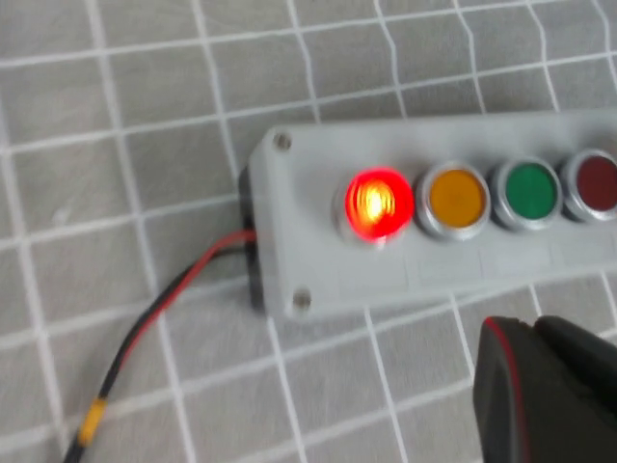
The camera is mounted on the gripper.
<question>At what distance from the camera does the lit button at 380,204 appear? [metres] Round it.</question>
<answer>0.21 m</answer>
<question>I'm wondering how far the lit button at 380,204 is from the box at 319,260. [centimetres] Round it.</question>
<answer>3 cm</answer>
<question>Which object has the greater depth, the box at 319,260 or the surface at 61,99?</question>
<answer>the surface at 61,99</answer>
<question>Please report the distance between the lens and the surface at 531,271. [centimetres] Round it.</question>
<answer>23 cm</answer>
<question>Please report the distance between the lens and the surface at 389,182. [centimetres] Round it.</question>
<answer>21 cm</answer>
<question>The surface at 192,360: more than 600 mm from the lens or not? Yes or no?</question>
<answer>no</answer>
